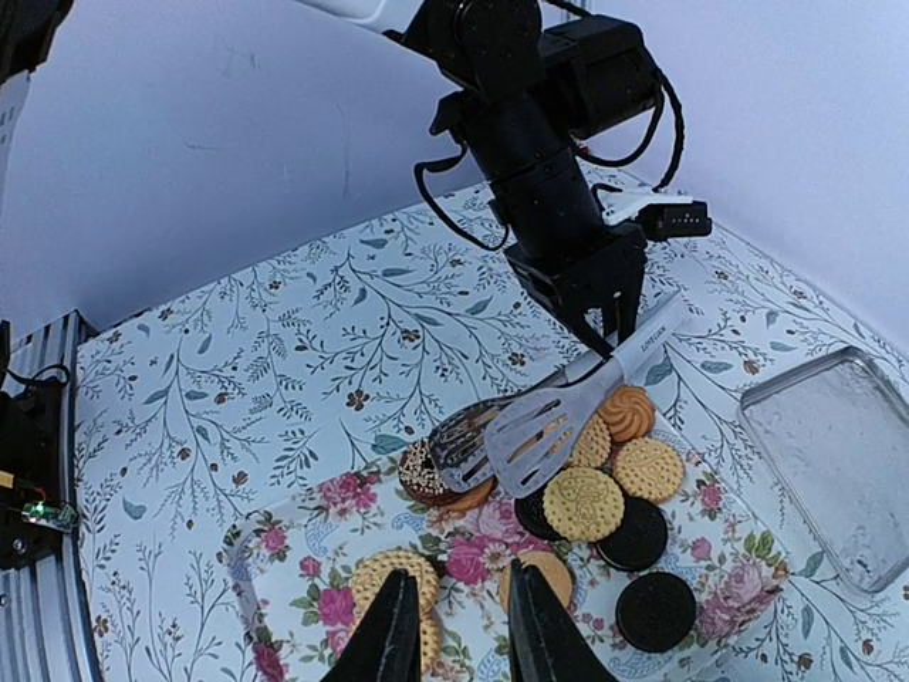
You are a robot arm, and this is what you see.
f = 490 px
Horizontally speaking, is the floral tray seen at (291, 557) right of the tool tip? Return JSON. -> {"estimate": false}
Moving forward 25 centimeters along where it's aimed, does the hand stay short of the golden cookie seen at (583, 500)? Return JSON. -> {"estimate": false}
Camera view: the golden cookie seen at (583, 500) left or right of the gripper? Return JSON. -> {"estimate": "right"}
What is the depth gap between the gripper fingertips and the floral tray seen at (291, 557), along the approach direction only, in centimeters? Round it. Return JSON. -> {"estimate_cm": 12}
